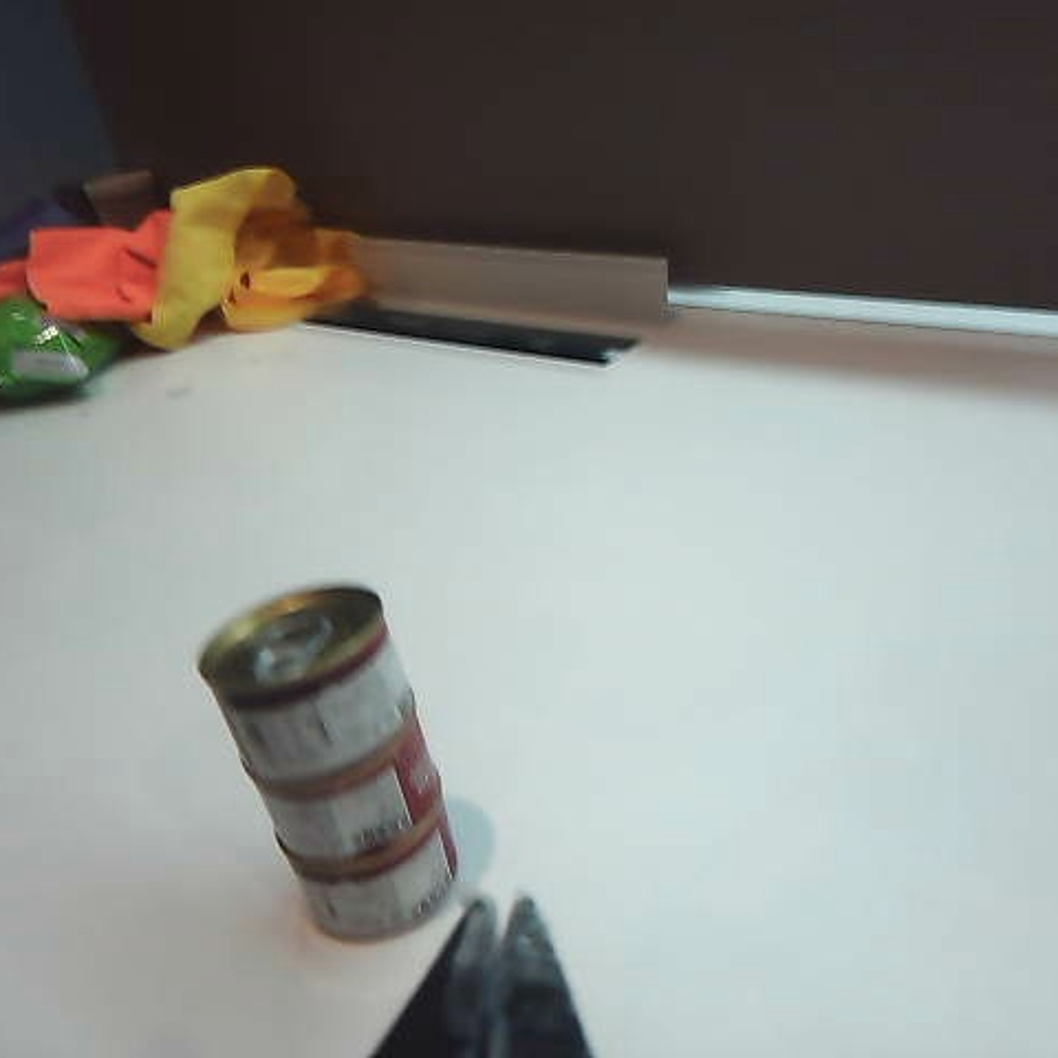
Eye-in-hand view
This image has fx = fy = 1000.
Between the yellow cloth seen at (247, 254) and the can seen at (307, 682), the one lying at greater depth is the yellow cloth.
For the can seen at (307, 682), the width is 0.049m.
